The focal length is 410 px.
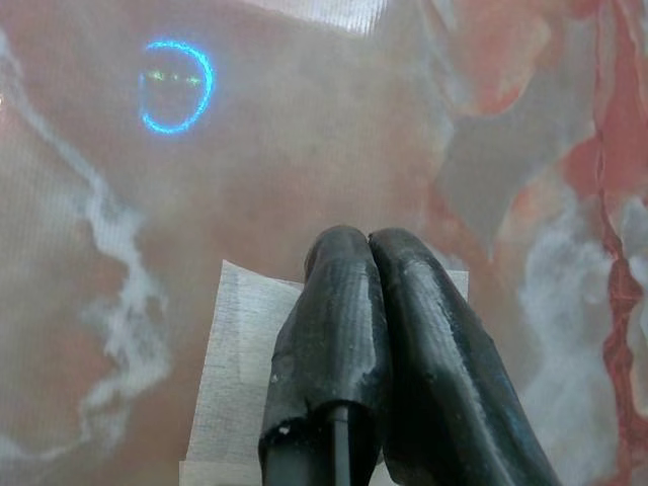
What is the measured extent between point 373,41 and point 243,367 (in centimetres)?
11.5

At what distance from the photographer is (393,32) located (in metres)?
0.14

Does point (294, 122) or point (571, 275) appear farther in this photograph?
point (571, 275)

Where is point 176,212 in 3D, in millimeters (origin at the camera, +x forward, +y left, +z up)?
(123, 44, 7)

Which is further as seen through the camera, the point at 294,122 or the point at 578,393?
the point at 578,393

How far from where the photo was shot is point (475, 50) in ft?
0.47

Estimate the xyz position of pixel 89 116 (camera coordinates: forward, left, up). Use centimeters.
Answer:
(11.7, 6.8, 3.4)

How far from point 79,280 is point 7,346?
0.084ft

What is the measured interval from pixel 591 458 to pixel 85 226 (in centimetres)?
20.1

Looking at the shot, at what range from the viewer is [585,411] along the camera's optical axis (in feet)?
0.52

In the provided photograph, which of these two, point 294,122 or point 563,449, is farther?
point 563,449

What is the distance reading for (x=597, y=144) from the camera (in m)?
0.16

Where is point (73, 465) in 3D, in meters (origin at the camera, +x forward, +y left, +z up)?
(0.117, 0.072, -0.067)

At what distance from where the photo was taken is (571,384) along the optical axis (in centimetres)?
15.6

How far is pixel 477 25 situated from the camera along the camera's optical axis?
145mm

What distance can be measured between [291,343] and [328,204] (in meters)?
0.07

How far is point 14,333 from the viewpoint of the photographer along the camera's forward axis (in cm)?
11.3

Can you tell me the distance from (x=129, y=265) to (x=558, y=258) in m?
0.15

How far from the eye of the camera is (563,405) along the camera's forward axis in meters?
0.15

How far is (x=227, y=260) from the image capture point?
126mm

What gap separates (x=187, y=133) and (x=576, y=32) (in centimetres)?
14.8
